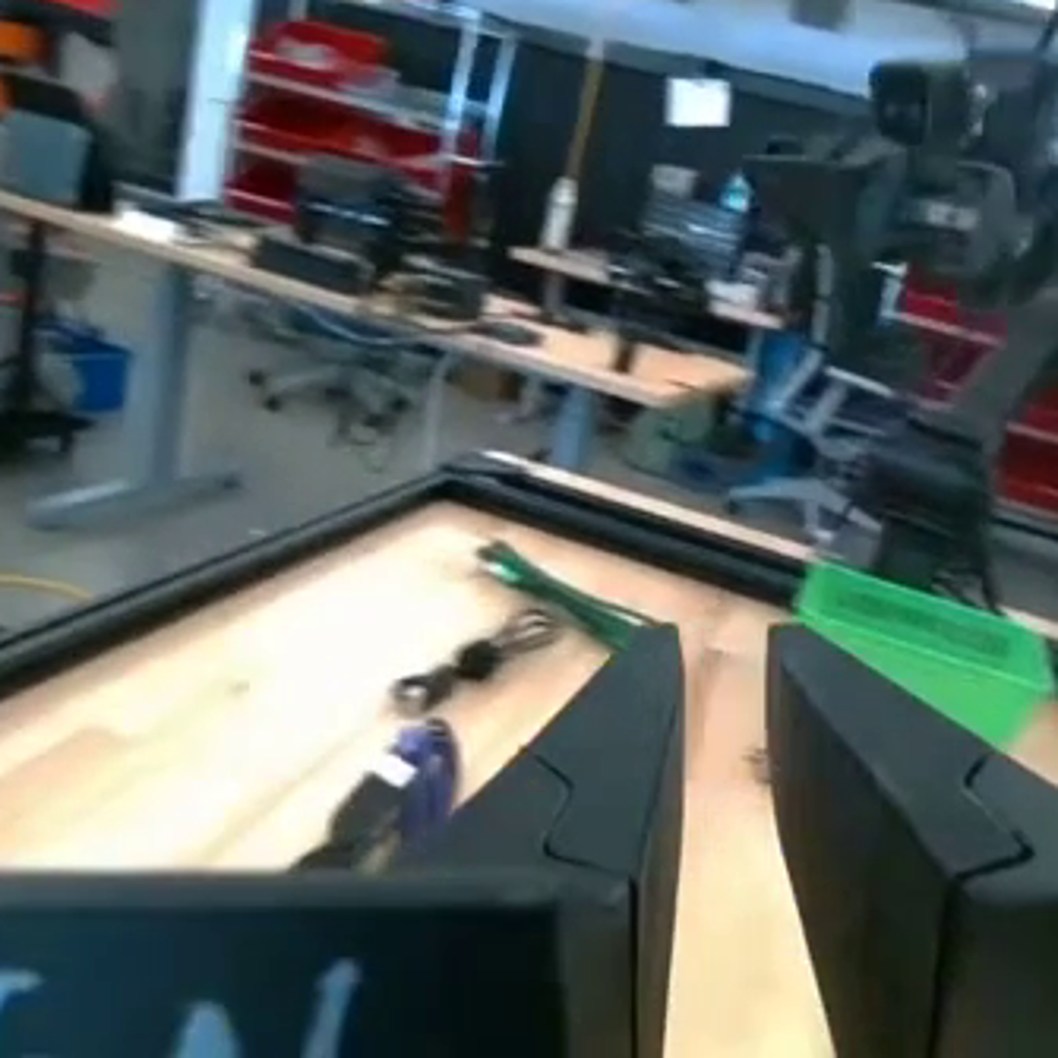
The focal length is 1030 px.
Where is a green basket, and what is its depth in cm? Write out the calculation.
Location: (967, 674)
Endpoints: (809, 571), (1039, 703)
Apparent size = √((1039 − 809)² + (703 − 571)²) = 265 px
Physical size ≈ 15.2 cm
Distance = focal length × physical size / apparent size = 1030 × 15.2 / 265 = 59.1 cm
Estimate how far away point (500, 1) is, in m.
4.899
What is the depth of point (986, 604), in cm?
72.4
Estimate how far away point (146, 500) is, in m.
2.821
